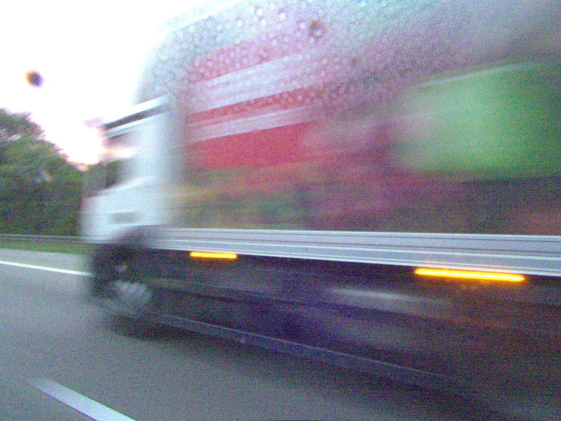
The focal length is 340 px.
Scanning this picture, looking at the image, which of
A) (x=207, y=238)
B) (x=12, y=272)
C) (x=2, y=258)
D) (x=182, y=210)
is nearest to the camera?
(x=207, y=238)

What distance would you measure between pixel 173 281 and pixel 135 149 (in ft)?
6.02

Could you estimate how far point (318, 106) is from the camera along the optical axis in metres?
2.95

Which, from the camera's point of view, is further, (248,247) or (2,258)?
(2,258)

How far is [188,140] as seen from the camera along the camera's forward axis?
13.4ft

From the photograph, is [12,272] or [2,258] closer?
[12,272]

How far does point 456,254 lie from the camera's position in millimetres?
2252

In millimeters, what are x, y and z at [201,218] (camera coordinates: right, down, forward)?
(-891, 92, 3925)

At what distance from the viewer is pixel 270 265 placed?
343 cm

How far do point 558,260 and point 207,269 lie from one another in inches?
116

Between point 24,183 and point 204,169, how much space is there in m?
34.6

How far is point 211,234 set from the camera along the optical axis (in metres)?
3.56

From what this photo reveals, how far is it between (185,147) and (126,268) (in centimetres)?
187

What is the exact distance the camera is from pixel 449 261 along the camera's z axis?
88.3 inches

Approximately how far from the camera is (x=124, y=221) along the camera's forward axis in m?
4.95

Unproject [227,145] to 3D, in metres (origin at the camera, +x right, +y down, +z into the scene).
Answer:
(-0.54, -0.64, 3.58)

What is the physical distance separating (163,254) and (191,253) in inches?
38.6

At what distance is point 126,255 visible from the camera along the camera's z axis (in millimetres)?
4744

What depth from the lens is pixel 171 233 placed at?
4059 mm

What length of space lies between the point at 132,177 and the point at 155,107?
97 cm

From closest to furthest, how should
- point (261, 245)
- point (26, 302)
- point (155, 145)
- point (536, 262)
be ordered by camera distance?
point (536, 262), point (261, 245), point (155, 145), point (26, 302)

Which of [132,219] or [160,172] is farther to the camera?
[132,219]

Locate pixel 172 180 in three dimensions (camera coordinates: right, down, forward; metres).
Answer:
(-1.31, -0.34, 4.24)
